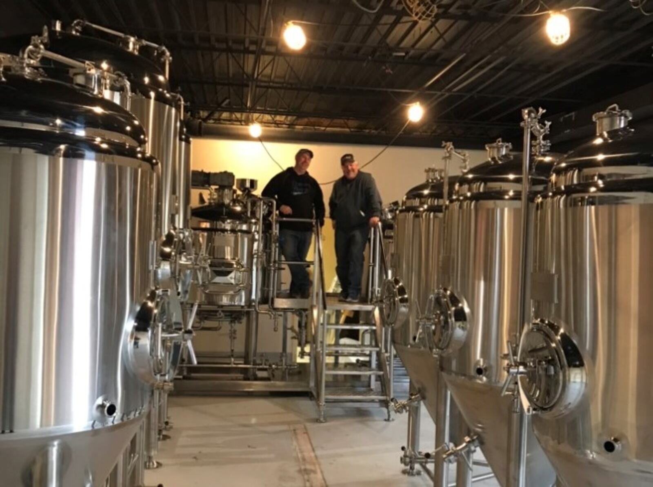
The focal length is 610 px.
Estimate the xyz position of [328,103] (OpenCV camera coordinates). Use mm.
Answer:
(27, -2087, 9195)

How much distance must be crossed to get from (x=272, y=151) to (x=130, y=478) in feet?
20.1

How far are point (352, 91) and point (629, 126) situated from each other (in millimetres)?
6596

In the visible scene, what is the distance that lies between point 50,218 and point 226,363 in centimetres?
606

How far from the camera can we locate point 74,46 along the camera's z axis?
9.14ft

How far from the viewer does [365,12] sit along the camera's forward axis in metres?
5.35

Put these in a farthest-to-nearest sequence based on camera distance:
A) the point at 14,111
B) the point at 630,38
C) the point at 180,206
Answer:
the point at 630,38
the point at 180,206
the point at 14,111

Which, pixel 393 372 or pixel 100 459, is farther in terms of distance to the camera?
pixel 393 372

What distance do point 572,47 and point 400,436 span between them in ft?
13.7

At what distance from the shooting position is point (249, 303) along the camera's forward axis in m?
5.93

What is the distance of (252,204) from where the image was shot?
20.1ft

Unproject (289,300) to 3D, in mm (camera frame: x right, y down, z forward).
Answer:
(-372, 570, 6133)

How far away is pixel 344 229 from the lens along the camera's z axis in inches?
244

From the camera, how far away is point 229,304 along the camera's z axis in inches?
228

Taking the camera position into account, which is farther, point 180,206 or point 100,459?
point 180,206

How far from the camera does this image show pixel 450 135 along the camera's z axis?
9664 mm

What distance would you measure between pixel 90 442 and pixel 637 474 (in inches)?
52.8

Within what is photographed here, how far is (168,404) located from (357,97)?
16.3 ft

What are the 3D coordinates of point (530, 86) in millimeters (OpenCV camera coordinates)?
(2471, -1904, 7453)

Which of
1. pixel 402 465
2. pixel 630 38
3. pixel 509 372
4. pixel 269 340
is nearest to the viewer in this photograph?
pixel 509 372

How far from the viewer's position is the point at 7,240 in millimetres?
1409

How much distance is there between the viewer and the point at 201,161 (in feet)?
28.8

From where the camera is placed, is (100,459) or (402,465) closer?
(100,459)
